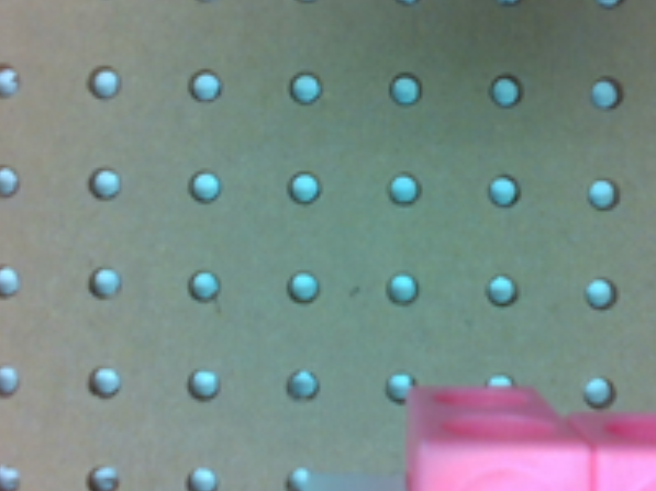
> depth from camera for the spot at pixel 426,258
The camera is 10.0 inches from the spot at pixel 426,258.
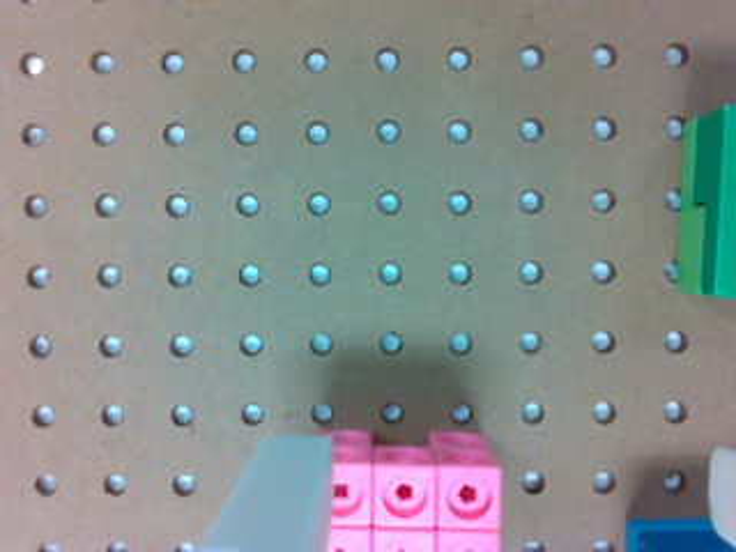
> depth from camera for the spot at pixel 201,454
The camera is 10.1 inches from the spot at pixel 201,454.
